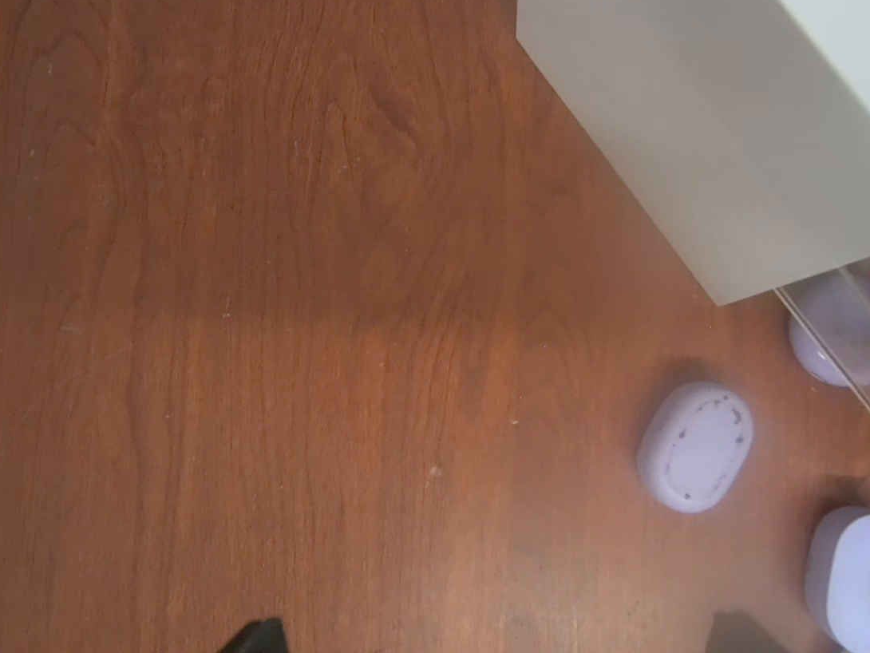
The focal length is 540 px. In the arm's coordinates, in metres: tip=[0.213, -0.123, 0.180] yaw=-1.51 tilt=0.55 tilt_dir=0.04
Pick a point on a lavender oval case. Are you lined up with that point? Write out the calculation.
Lavender oval case: at (867, 552)
Where the gripper would land: (499, 464)
Gap right in the picture ≈ 0.165 m
Gap up in the picture ≈ -0.034 m
Picture right, in the arm's axes = (cos(yaw), sin(yaw)) = (cos(-1.51), sin(-1.51)) = (0.061, -0.998)
Picture up, in the arm's axes = (-sin(yaw), cos(yaw)) = (0.998, 0.061)
Move = gap right × picture right + gap up × picture up = 0.165 × (0.061, -0.998) + (-0.034) × (0.998, 0.061) = (-0.024, -0.167) m
Goal = tip + move = (0.213, -0.123) + (-0.024, -0.167) = (0.189, -0.290) m
Distance to move = √((-0.024)² + (-0.167)²) = 0.169 m
Lined up (within 0.02 m)? 0.169 ≥ 0.02, so no
